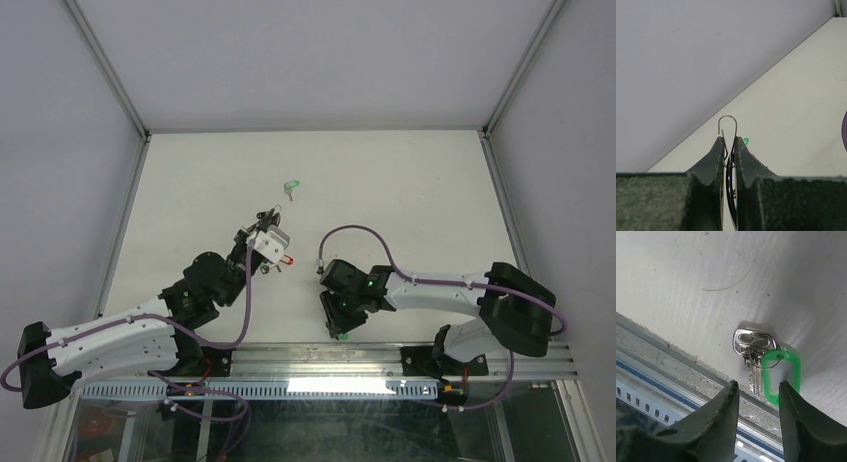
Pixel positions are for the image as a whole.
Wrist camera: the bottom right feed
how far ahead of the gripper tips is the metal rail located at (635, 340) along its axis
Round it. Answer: 4 cm
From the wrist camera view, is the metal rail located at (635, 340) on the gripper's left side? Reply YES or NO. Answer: YES
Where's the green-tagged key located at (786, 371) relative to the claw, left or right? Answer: right
